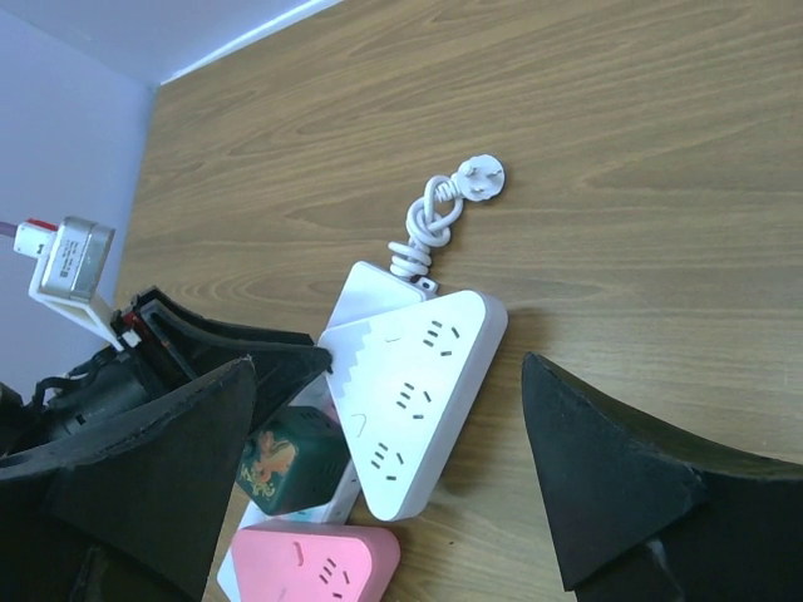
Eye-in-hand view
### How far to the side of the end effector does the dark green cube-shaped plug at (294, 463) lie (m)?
0.065 m left

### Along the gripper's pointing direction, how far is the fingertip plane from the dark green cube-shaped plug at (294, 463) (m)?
Approx. 0.044 m

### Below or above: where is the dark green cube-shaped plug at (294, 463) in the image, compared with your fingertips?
Below

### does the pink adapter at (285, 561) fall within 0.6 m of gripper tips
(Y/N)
Y

